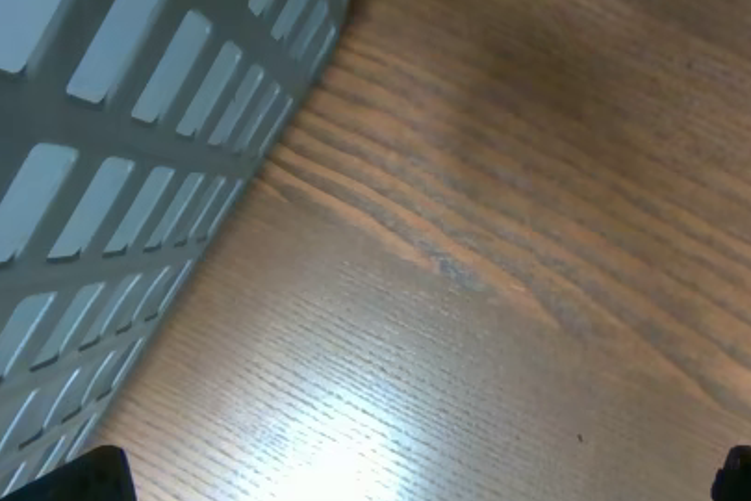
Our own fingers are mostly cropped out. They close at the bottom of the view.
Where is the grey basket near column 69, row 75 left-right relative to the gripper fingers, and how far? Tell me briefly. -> 5.9 cm left or so.
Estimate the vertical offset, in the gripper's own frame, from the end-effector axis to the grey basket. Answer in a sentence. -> Offset is 5.7 cm up.
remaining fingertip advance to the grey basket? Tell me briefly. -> Still 3.6 cm.
